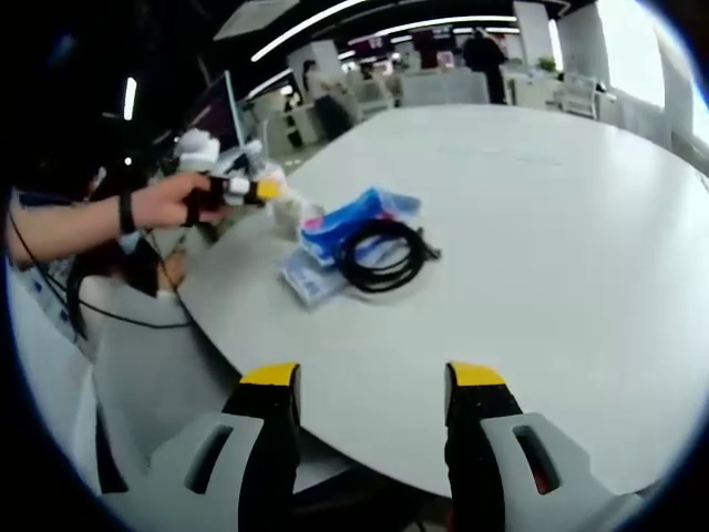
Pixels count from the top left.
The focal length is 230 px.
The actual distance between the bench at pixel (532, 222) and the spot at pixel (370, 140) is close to 58.6 cm.
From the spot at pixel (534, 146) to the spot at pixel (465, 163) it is 21.7 cm.
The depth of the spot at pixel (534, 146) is 40.4 cm.
